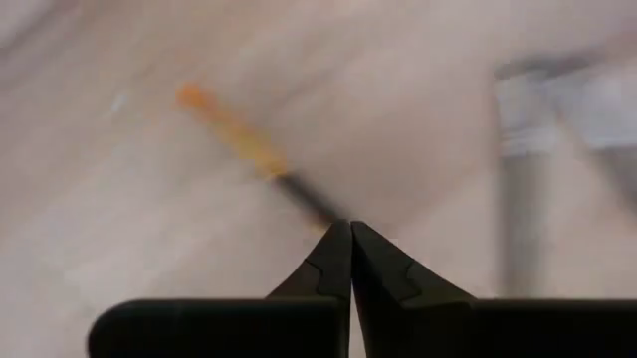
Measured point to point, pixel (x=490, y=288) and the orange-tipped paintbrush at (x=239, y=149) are 12.8 cm apart.
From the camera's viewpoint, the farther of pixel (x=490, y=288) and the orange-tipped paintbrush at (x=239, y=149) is pixel (x=490, y=288).
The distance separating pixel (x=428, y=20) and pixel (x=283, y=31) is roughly 5.1 cm.
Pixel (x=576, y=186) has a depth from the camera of 13.9 cm.
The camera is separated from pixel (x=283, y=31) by 10.7 cm.
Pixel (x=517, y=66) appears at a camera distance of 12.1 cm.
